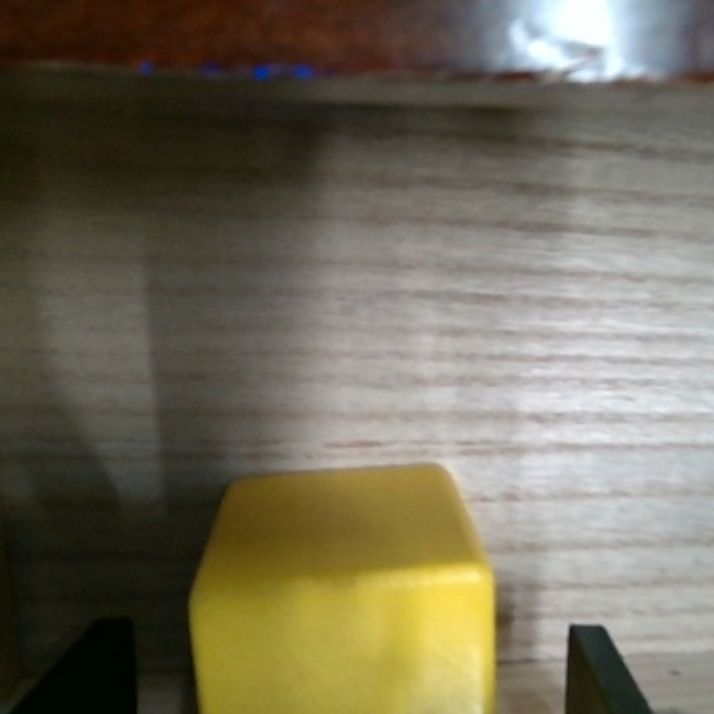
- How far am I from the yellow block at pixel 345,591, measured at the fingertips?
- 48 millimetres
